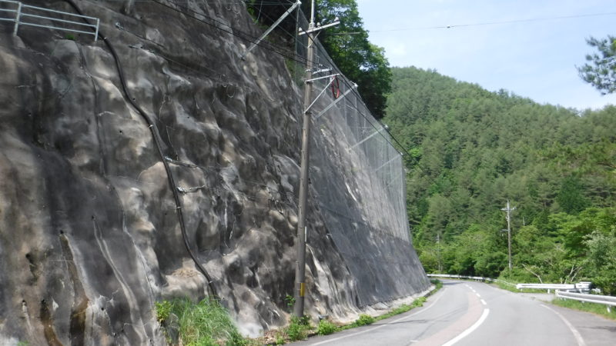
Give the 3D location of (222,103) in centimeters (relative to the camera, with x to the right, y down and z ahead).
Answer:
(-253, -206, 1516)

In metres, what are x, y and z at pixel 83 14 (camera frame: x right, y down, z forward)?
(-5.08, -3.60, 11.62)

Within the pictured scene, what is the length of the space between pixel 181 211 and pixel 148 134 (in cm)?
186

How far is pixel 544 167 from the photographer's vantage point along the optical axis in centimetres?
1659

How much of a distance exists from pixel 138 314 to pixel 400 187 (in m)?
40.8

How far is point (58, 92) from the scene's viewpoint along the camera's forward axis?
9.69 meters

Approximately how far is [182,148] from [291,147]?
7271 mm

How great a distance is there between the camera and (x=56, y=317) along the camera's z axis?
7.57 meters

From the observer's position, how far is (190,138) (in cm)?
1290

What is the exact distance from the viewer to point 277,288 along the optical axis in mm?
13883

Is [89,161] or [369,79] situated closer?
[89,161]

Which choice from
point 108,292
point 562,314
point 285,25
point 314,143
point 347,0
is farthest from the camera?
point 347,0

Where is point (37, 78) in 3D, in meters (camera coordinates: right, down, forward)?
(-4.91, -1.71, 9.32)

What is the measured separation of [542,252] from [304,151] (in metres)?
48.4

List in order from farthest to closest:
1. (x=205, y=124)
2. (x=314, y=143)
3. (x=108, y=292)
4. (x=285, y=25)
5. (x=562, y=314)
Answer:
(x=285, y=25) > (x=314, y=143) > (x=562, y=314) > (x=205, y=124) > (x=108, y=292)

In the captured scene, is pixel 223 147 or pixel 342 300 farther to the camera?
pixel 342 300

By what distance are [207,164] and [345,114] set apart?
60.2 ft

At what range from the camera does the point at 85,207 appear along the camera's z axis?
902 cm

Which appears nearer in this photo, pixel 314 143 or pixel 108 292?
pixel 108 292

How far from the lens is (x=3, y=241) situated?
7445mm

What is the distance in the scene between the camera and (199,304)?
1029 centimetres

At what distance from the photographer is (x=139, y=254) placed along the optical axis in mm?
9695

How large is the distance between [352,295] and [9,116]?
13248 millimetres
